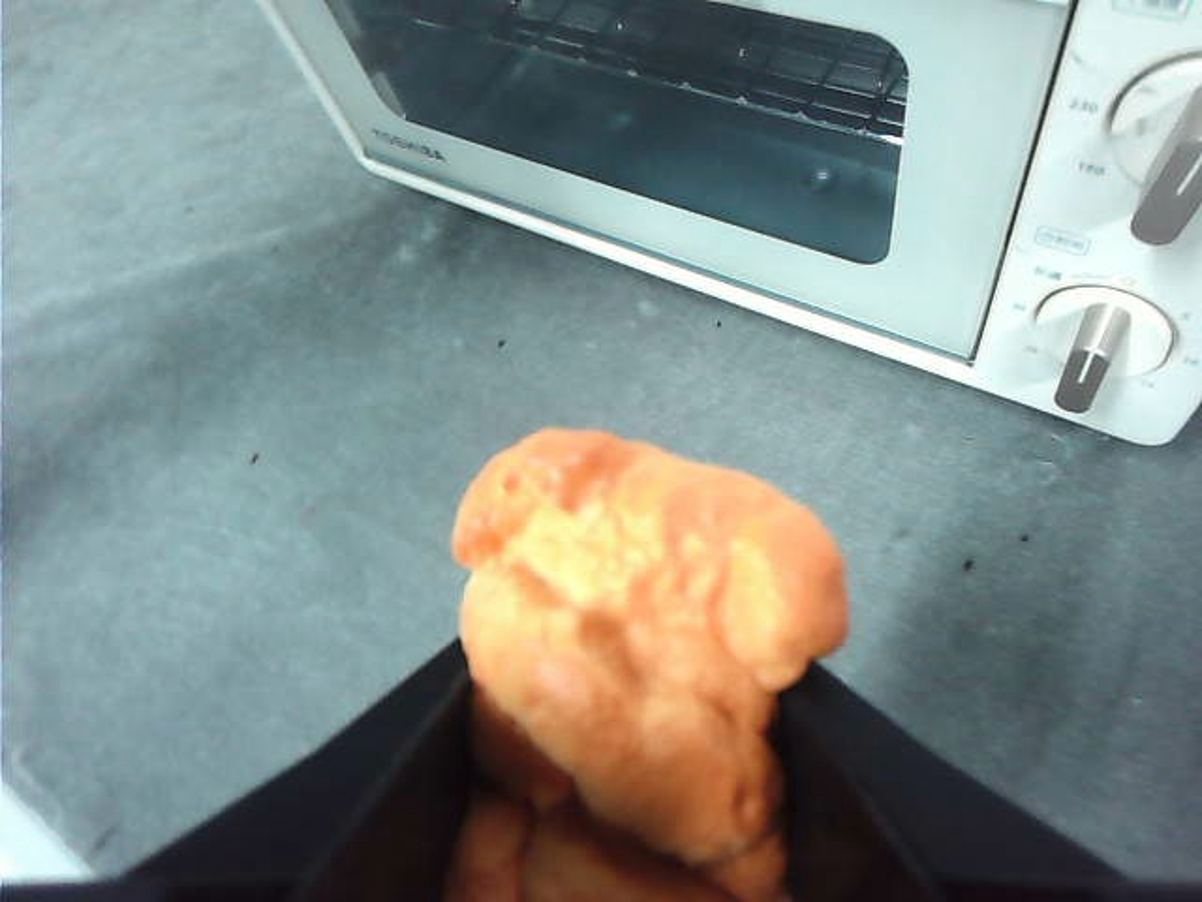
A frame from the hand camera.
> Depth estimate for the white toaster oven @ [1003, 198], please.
22.5 centimeters
